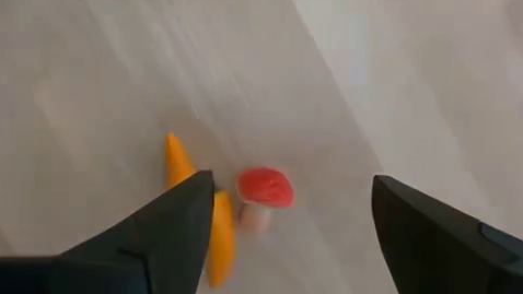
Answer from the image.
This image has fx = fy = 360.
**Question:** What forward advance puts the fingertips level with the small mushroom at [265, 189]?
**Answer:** 0.051 m

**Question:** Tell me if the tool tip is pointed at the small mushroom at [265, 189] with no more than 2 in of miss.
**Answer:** yes

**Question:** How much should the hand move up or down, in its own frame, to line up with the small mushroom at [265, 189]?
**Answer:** down by 0.032 m

